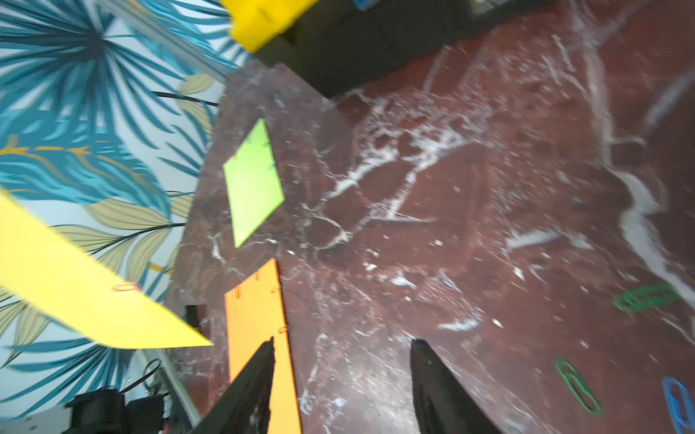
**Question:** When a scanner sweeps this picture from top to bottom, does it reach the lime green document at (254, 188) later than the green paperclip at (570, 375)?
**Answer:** no

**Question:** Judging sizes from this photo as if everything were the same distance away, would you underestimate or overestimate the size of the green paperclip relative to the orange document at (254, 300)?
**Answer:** overestimate

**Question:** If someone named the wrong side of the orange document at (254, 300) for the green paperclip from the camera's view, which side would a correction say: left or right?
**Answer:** right

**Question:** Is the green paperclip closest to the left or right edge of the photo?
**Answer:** right

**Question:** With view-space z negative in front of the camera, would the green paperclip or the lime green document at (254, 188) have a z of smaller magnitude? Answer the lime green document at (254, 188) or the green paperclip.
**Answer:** the green paperclip

